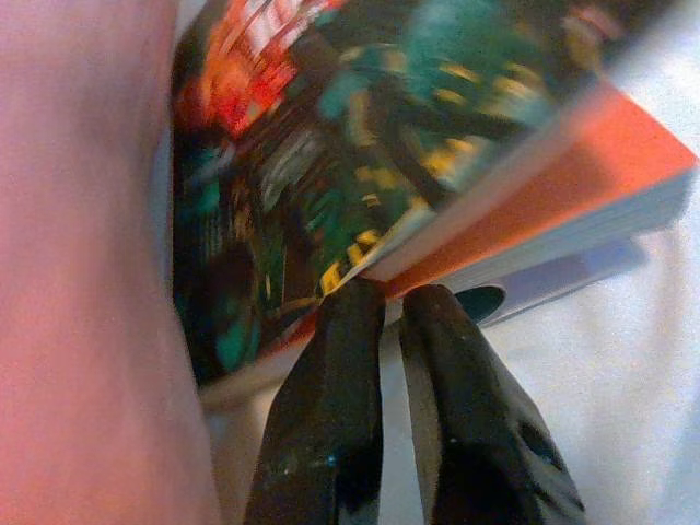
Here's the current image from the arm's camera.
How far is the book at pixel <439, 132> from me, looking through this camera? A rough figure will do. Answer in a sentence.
Seen from the camera, the book at pixel <439, 132> lies at a depth of 8 cm.
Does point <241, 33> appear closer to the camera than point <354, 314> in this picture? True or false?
false
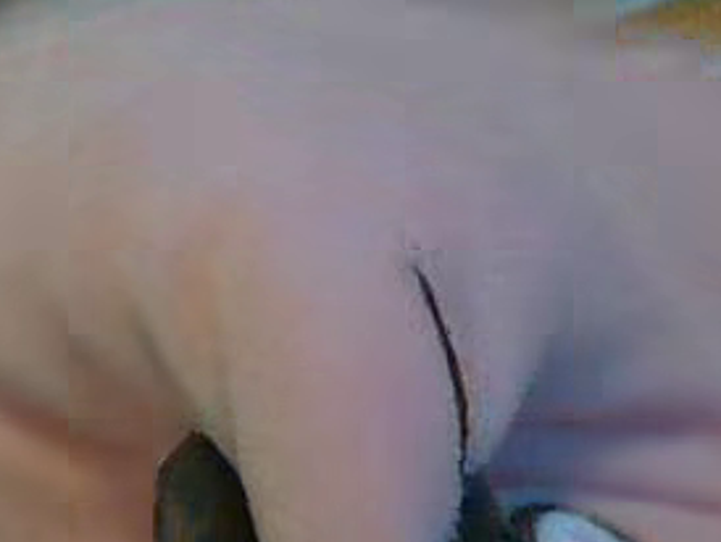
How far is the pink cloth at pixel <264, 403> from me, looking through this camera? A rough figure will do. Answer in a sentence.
Seen from the camera, the pink cloth at pixel <264, 403> lies at a depth of 7 cm.
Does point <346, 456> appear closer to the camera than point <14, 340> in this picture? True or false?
true
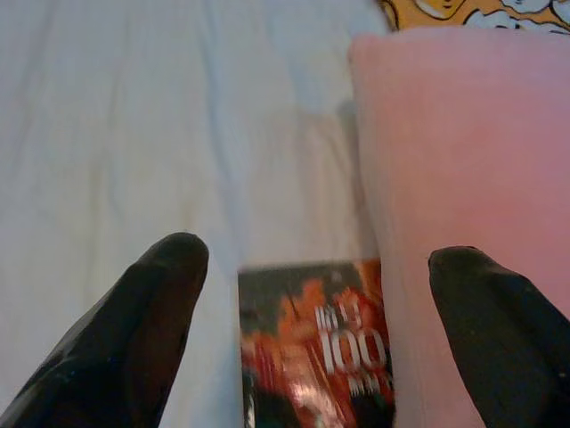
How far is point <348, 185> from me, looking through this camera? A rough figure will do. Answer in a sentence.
Seen from the camera, point <348, 185> lies at a depth of 31 cm.
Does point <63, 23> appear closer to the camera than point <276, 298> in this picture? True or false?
false
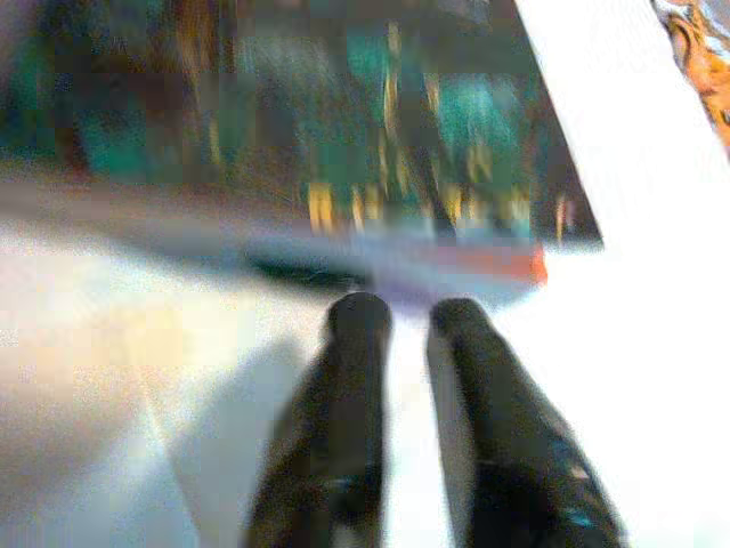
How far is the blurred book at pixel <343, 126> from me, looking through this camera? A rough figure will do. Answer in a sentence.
Seen from the camera, the blurred book at pixel <343, 126> lies at a depth of 12 cm.
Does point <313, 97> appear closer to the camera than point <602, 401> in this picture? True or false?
true
